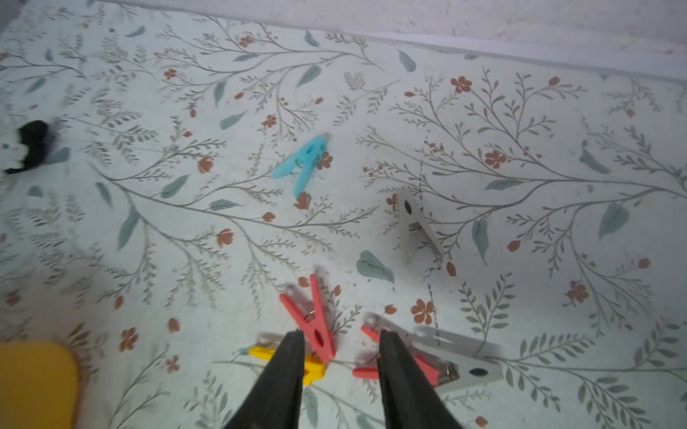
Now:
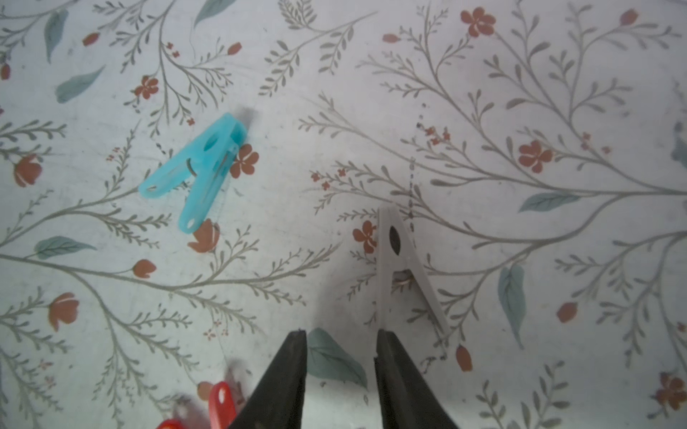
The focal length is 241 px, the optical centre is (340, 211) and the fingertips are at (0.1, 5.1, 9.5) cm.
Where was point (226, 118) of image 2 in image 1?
[318, 137]
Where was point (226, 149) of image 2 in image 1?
[317, 153]
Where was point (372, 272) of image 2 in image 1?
[397, 221]
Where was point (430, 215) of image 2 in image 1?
[431, 191]
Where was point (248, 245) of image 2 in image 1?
[326, 205]
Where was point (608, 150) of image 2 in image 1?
[540, 156]
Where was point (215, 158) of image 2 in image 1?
[312, 158]
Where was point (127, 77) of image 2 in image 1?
[259, 116]
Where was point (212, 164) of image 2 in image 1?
[310, 161]
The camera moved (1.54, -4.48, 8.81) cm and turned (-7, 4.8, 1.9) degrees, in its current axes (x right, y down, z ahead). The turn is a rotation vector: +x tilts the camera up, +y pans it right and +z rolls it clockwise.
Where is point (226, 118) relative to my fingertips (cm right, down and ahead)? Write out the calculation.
Match in image 1: (318, 137)
Lens distortion: small
Corrected for the turn = (318, 137) rotated by (7, -4.8, -1.9) degrees = (293, 103)
Disparity in x = 293 - 226 = 67 px
Pixels from centre = 293 - 340 = -47 px
Depth = (focal length · move right - pixels from centre · move ahead) / disparity = (241 · 1.54 - (-47) · 8.81) / 67 = (371.14 - (-414.07)) / 67 = 785.21 / 67 = 11.7 cm
Right of the camera ≈ -5.5 cm
Down from the camera ≈ -4.2 cm
Offset = (right, down, depth) - fingertips = (-5.5, -4.2, 11.7) - (0.1, 5.1, 9.5) = (-5.6, -9.3, 2.2) cm
Is that point where the fingertips would close? no
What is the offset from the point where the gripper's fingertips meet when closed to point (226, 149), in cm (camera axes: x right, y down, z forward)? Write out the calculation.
Match in image 1: (317, 153)
Lens distortion: small
Corrected for the turn = (317, 153) rotated by (7, -4.8, -1.9) degrees = (293, 121)
Disparity in x = 293 - 226 = 67 px
Pixels from centre = 293 - 340 = -47 px
Depth = (focal length · move right - pixels from centre · move ahead) / disparity = (241 · 1.54 - (-47) · 8.81) / 67 = (371.14 - (-414.07)) / 67 = 785.21 / 67 = 11.7 cm
Right of the camera ≈ -5.5 cm
Down from the camera ≈ -2.8 cm
Offset = (right, down, depth) - fingertips = (-5.5, -2.8, 11.7) - (0.1, 5.1, 9.5) = (-5.6, -7.9, 2.2) cm
Is that point where the fingertips would close? no
